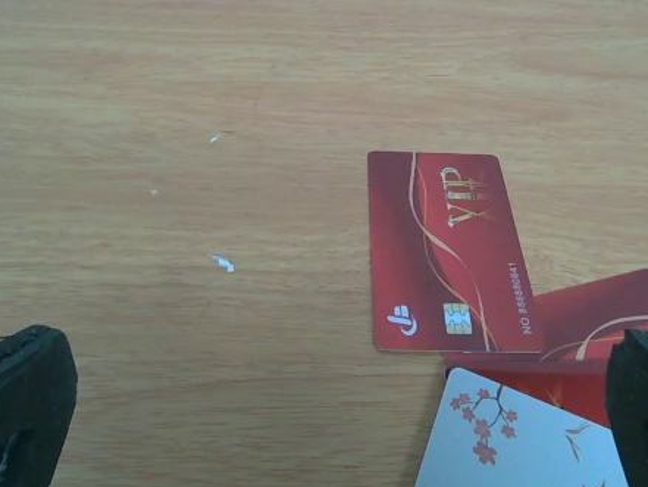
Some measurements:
need width of the thin bright red card at pixel (451, 290)
(Unit: meters) Leave out the unit.

0.054

Quick one: depth of the thin bright red card at pixel (451, 290)? (Unit: meters) Leave out the unit.

0.195

